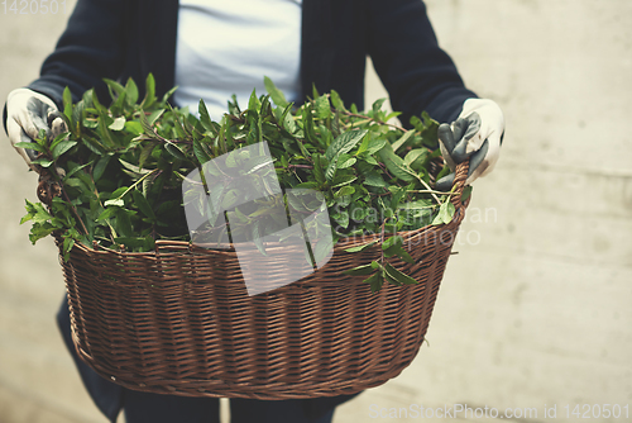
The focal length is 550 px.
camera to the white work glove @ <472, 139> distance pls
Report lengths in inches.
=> 24.3
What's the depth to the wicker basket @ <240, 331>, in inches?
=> 23.5
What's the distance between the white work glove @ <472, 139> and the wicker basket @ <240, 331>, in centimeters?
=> 33.1
